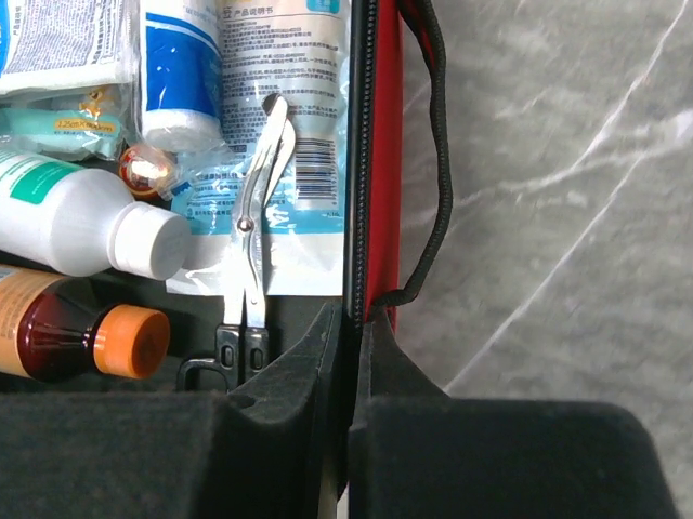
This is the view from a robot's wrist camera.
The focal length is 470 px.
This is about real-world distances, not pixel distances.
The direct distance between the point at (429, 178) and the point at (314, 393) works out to 0.150 m.
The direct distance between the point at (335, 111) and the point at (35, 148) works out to 0.129 m.
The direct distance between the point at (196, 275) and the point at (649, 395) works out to 0.199 m.
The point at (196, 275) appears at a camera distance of 0.203 m.
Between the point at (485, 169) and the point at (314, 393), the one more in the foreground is the point at (314, 393).
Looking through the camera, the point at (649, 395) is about 0.191 m away.
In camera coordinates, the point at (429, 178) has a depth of 0.212 m.
